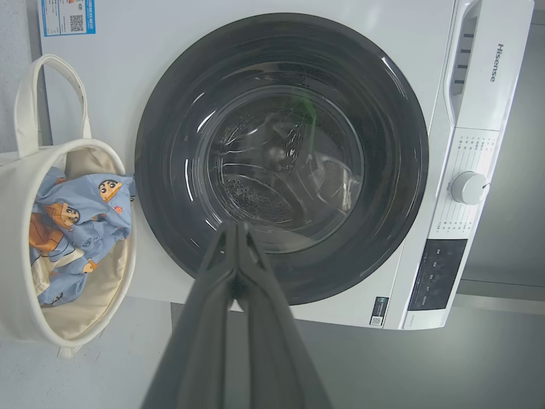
which of the point at x=207, y=76 and the point at x=140, y=390 does the camera see from farther away
point at x=140, y=390

What depth would a depth sensor at the camera report for the point at x=519, y=284? Measure in cm.
130.2

How much further from the lens than the point at x=374, y=199 is the point at x=109, y=388? Measure in cm.
31.7

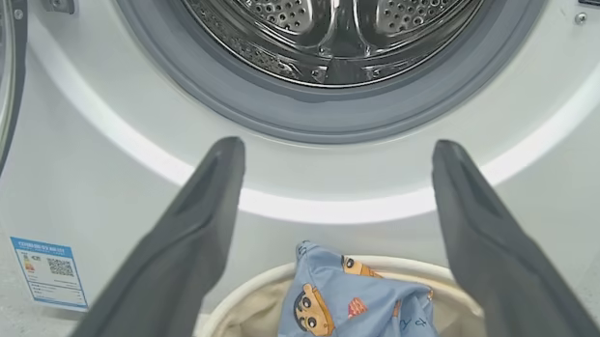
which of the point at x=239, y=4 and the point at x=265, y=124 does the camera see from farther away
point at x=239, y=4

What depth would a depth sensor at the camera report for the point at x=160, y=40? Measure in cm.
41.8

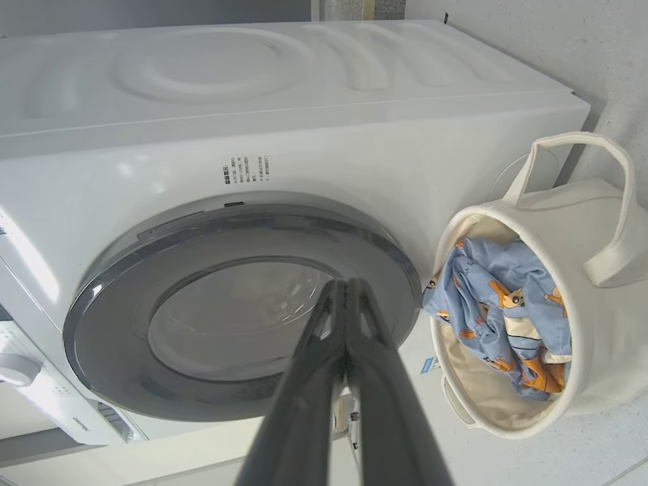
which of the point at x=14, y=123 and the point at x=487, y=357 does the camera see from farther away
point at x=487, y=357

What depth would a depth sensor at the camera report for the point at x=266, y=108? Measure in cm.
43.1

